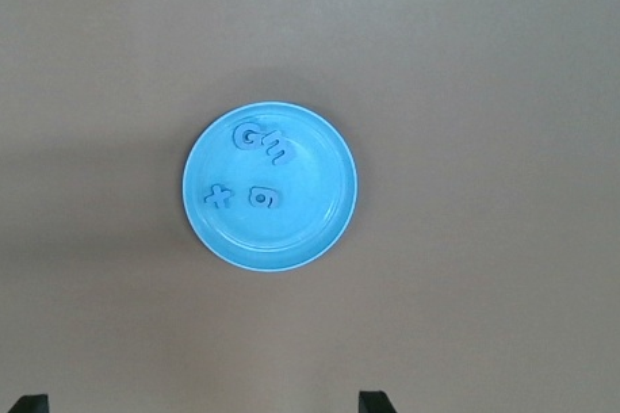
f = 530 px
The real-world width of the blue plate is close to 0.197 meters.
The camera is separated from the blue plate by 0.616 meters.
